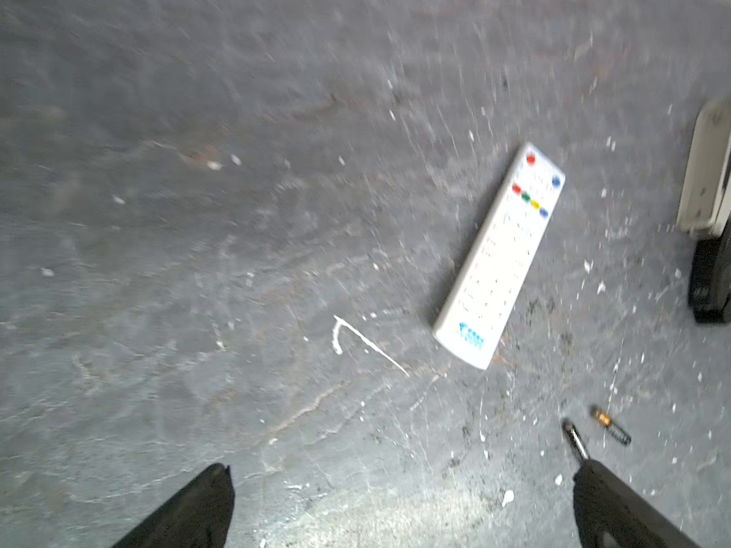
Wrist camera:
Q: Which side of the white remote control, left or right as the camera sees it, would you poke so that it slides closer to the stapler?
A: Left
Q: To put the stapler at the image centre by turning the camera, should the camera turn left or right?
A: Right
